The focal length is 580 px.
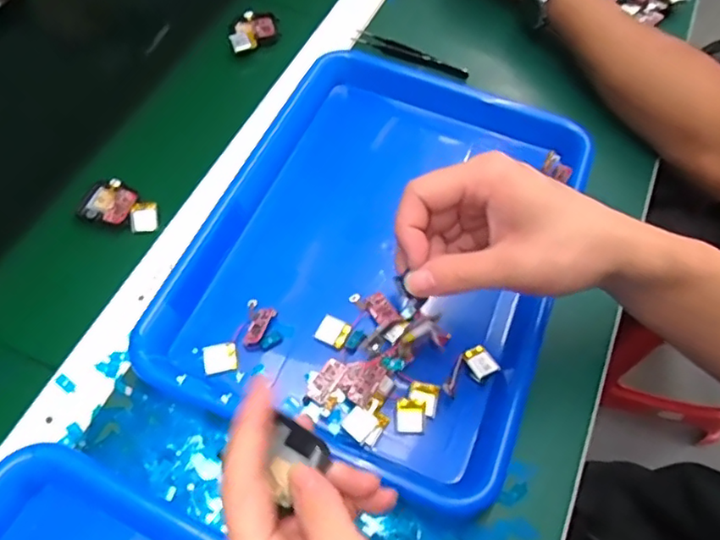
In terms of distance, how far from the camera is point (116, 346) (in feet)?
1.32

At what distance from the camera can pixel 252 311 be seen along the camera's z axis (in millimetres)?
412

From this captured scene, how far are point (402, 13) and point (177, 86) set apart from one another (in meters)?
0.24

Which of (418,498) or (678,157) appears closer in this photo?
(418,498)

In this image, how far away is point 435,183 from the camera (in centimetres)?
30.4

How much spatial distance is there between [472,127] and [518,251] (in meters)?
0.24

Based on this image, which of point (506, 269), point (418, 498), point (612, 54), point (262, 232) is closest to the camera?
point (506, 269)

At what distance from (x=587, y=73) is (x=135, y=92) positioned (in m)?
0.78

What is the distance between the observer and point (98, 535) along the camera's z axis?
13.17 inches

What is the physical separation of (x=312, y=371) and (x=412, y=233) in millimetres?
136

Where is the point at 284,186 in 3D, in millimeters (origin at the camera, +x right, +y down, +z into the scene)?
(-61, -67, 467)

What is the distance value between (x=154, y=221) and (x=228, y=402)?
0.17 meters

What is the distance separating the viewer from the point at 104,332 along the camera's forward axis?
0.41 m

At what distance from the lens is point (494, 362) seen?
15.57 inches

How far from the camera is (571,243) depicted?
0.941 ft

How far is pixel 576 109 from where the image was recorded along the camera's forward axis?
55.1 centimetres

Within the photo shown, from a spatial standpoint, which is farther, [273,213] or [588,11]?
[588,11]

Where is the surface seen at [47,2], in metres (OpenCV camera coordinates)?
(-0.556, -0.478, 1.037)

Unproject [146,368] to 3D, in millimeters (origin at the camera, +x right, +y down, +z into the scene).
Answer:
(-134, 62, 365)

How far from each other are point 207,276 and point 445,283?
7.56 inches

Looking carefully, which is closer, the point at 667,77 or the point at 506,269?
the point at 506,269

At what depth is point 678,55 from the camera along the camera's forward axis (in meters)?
0.46

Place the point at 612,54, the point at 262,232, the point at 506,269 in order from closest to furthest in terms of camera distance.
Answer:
the point at 506,269, the point at 262,232, the point at 612,54
